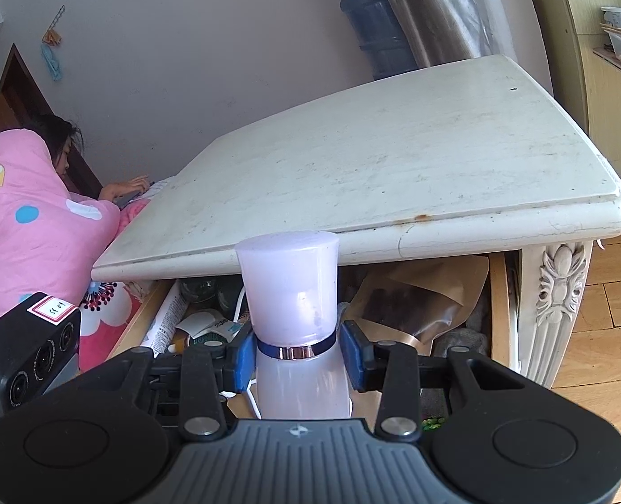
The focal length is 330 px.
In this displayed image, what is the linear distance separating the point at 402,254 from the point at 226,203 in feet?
0.679

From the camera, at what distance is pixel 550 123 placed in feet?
0.642

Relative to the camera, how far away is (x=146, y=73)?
4.720 ft

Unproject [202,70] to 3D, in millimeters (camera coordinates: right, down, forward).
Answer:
(-511, -869, 1372)

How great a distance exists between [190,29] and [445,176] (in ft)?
5.068

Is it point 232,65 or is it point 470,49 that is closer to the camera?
point 470,49

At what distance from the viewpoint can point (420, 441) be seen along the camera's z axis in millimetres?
55

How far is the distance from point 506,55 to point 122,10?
1.723m

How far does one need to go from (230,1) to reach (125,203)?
96.0 cm

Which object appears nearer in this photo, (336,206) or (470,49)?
(336,206)

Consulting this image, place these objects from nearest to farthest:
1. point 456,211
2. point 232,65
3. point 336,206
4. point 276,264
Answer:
point 276,264 → point 456,211 → point 336,206 → point 232,65

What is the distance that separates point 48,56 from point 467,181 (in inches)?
101.48

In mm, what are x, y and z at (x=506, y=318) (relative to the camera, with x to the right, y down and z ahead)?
(125, 42, 183)

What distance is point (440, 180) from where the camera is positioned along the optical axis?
0.673ft

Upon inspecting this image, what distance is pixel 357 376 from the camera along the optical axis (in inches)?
3.94

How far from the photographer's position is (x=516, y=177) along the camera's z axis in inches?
6.77

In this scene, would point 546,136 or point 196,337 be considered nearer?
point 546,136

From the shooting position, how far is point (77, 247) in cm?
60.3

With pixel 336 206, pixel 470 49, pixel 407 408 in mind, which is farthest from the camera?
pixel 470 49

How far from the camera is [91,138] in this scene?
191.2cm

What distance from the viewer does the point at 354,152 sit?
0.964ft

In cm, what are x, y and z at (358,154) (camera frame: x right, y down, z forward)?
(4.3, -8.6, 28.5)

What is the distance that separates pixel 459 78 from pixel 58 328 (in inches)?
18.43
